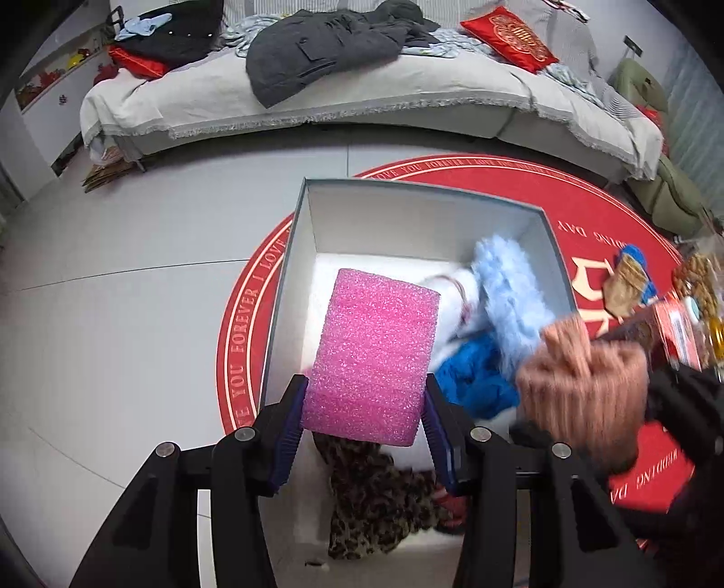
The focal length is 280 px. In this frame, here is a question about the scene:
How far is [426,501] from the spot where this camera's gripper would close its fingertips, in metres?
0.098

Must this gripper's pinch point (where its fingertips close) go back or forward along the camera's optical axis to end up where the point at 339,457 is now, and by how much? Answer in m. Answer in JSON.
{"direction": "forward", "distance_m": 0.038}

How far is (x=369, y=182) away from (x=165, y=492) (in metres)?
0.210

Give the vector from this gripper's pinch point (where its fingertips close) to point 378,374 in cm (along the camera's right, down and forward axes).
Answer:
(0.5, -1.0, -2.5)

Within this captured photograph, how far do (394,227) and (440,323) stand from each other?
0.316 feet

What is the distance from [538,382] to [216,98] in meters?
1.136

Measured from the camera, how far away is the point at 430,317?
11.4 centimetres

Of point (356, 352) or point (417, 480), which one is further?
point (417, 480)

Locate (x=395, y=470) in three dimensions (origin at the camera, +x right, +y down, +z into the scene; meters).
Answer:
(0.019, 0.100, 0.153)

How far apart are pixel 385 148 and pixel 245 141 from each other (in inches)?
25.37

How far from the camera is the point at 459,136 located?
109.1cm

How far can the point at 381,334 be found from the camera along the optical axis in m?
0.110

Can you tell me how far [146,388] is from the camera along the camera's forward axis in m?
0.587

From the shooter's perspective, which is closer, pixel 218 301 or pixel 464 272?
pixel 464 272

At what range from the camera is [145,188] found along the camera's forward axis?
920mm

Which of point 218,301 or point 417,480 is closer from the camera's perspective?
point 417,480

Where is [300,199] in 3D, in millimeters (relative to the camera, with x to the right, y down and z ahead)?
(-45, -78, 181)

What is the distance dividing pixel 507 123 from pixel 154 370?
4.840 ft

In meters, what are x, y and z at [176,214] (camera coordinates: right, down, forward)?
(-0.725, -0.368, 0.850)

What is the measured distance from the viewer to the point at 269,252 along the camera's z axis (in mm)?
277

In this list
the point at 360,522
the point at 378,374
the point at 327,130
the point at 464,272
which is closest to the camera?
the point at 378,374

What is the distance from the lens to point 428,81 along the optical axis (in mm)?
675

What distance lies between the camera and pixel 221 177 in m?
0.933

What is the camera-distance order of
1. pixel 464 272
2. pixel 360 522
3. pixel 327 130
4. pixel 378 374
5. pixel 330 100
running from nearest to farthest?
pixel 378 374 < pixel 360 522 < pixel 464 272 < pixel 330 100 < pixel 327 130

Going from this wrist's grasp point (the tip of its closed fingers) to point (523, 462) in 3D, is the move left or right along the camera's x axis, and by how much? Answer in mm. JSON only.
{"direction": "right", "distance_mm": 48}

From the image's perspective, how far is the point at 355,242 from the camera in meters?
0.259

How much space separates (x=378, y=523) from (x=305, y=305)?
0.182 metres
